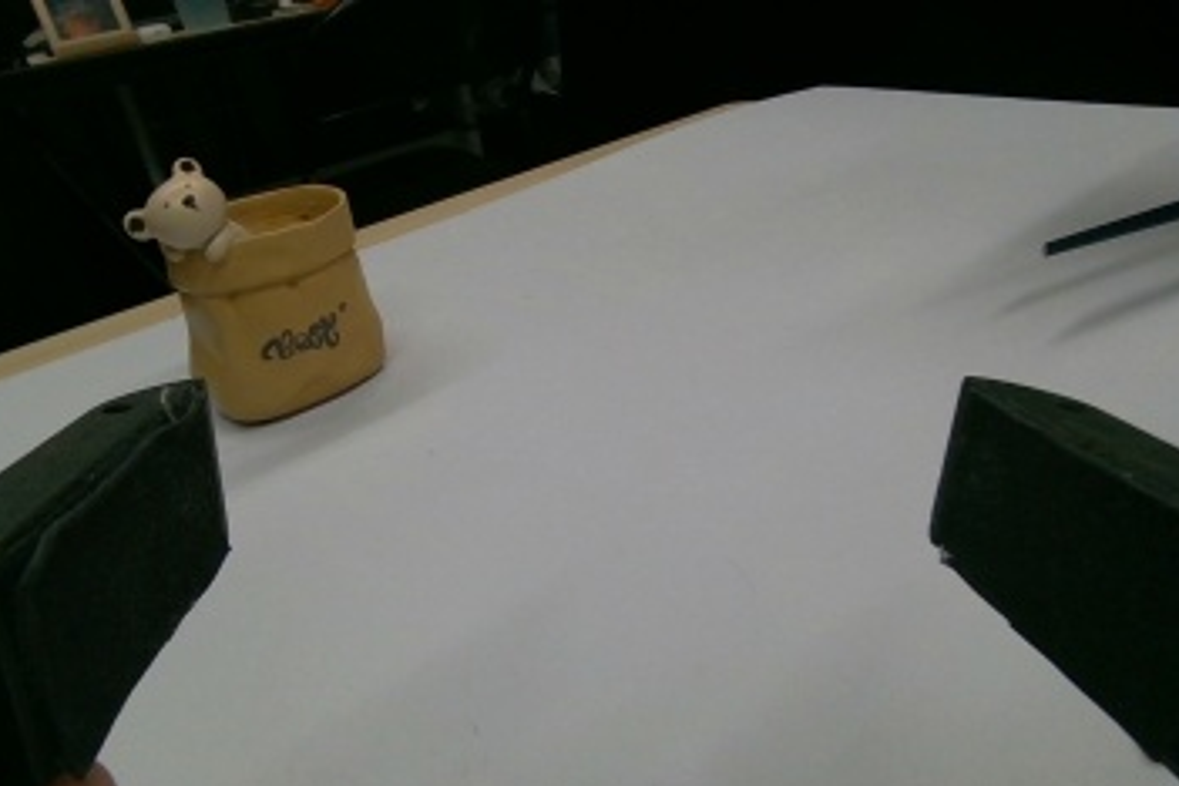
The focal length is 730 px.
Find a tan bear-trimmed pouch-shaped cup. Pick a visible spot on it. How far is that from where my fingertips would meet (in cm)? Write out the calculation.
Where the fingertips would meet: pixel (592, 416), depth ≈ 11.2 cm
Tan bear-trimmed pouch-shaped cup: pixel (280, 310), depth ≈ 28.7 cm
Forward = object depth − fingertip depth = 28.7 − 11.2 = 17.5 cm
Right of the fingertips ≈ -10.7 cm
Down from the fingertips ≈ -3.9 cm
Total distance = √(forward² + right² + down²) = √(17.5² + (-10.7)² + (-3.9)²) = 20.9 cm
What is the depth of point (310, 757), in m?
0.175
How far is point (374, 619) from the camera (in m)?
0.209
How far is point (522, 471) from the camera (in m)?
0.257
